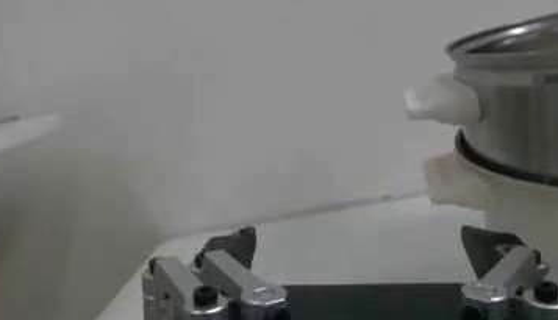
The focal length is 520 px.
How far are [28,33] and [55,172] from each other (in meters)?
0.198

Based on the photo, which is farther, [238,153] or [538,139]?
[238,153]

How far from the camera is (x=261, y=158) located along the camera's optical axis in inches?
28.45

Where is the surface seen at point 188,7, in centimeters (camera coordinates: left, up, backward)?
(11.8, 20.2, -67.8)

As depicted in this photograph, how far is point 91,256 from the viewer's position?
80.7 centimetres

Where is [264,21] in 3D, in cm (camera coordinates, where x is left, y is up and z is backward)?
(1.8, 18.3, -66.8)

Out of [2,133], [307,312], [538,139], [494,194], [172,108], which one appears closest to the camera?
[307,312]

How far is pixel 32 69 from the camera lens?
28.97 inches

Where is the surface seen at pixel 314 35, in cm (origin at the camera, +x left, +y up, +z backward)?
(-4.8, 16.4, -66.2)

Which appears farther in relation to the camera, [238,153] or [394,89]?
[238,153]

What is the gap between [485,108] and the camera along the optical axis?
12.11 inches

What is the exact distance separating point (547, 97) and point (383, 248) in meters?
0.346

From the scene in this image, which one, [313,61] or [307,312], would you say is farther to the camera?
[313,61]

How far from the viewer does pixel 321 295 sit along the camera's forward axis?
17.8 centimetres

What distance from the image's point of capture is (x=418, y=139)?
681mm

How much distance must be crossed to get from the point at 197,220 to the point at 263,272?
0.204 m

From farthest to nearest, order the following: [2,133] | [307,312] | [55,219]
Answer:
[55,219] > [2,133] > [307,312]

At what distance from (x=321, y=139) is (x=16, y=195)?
45.5cm

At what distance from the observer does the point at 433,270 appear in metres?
0.504

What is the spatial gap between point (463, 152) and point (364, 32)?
341mm

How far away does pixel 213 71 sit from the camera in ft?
2.288

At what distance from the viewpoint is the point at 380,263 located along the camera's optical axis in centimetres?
54.4

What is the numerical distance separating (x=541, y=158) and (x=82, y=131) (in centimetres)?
63.8
